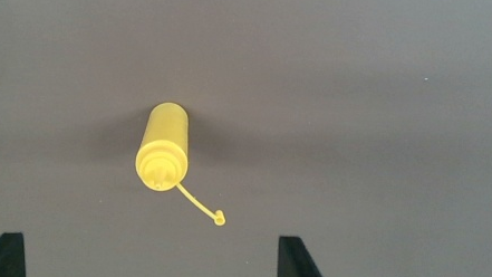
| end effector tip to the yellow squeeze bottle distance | 21.1 cm |
